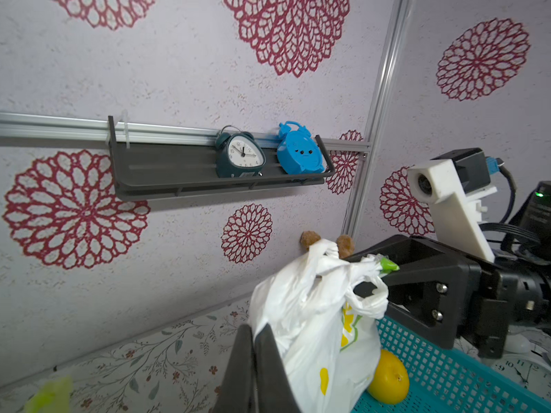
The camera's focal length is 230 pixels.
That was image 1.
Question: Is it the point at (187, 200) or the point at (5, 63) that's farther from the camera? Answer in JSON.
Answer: {"result": "point at (187, 200)"}

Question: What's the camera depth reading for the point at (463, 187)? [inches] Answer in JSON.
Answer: {"result_in": 7.8}

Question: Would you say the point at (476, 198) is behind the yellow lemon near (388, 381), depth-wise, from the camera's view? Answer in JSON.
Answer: {"result": false}

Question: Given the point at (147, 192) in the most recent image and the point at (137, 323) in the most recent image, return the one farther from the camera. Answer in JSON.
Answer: {"result": "point at (137, 323) in the most recent image"}

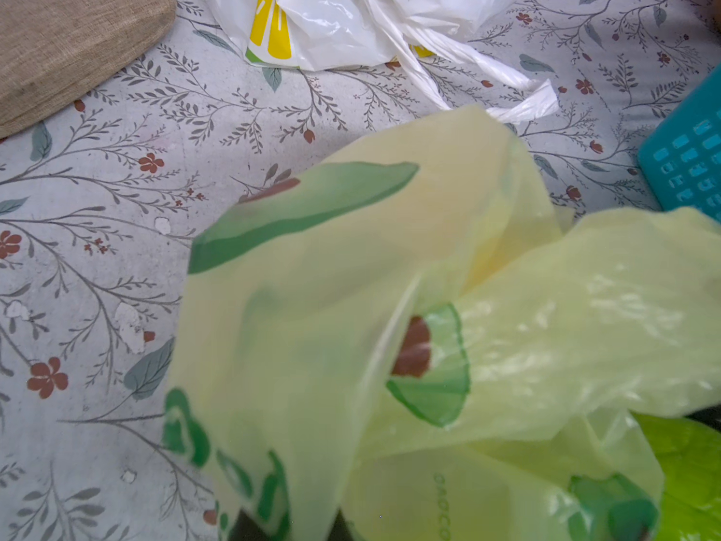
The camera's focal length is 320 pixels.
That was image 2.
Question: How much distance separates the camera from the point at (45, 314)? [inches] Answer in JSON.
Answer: {"result_in": 5.6}

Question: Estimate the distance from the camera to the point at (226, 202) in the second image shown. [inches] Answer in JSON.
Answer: {"result_in": 7.4}

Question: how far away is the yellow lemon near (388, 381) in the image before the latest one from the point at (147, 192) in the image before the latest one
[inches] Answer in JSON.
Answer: {"result_in": 20.3}

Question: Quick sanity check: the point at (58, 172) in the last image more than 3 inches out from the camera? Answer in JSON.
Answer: {"result": true}

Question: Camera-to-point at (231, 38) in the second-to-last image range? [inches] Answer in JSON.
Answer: {"result_in": 17.1}

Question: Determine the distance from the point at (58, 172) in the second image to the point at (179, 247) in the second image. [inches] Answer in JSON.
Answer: {"result_in": 3.4}

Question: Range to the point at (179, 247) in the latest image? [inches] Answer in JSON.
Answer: {"result_in": 6.8}

